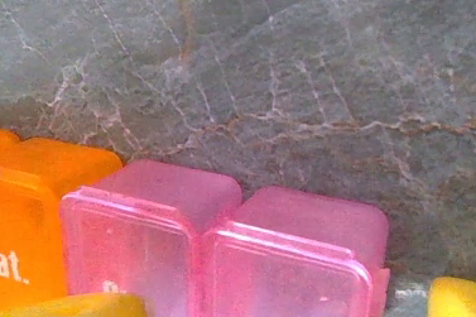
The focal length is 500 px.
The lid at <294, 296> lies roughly 18 millimetres from the fingertips.
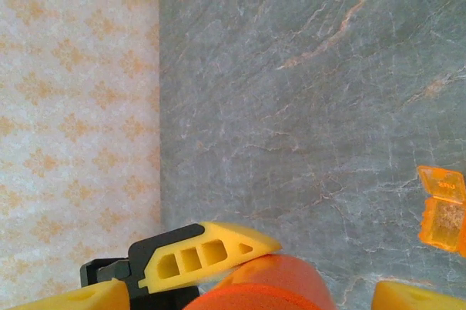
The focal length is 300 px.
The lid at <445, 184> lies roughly 182 millimetres from the fingertips.
